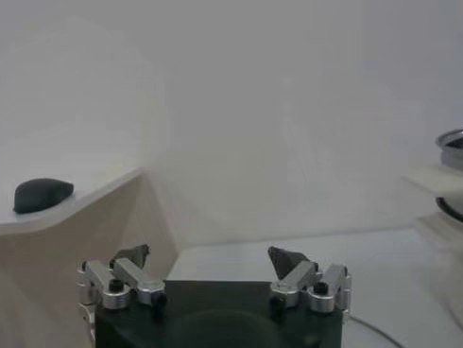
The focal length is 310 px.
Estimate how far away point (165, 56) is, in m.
0.64
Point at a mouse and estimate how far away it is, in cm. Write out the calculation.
Pixel: (42, 193)
Edge pixels: (14, 199), (72, 188)
Size in pixels = sqrt((72 - 14)^2 + (199 - 188)^2) = 59 px
True size: about 8.6 cm
Distance = focal length * true size / size in pixels = 310 * 8.6 / 59 = 45.2 cm
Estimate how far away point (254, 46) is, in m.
0.60
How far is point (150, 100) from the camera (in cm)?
66.6
